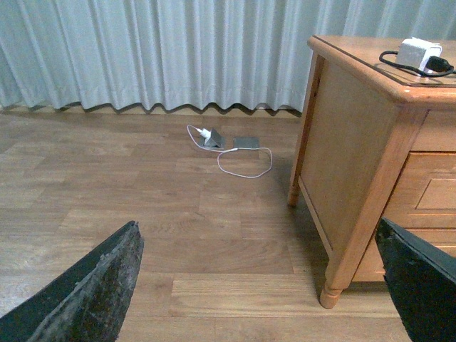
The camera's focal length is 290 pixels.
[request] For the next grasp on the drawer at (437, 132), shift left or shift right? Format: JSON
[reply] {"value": "right"}
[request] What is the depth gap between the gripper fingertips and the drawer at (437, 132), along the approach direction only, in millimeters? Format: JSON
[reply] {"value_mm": 283}
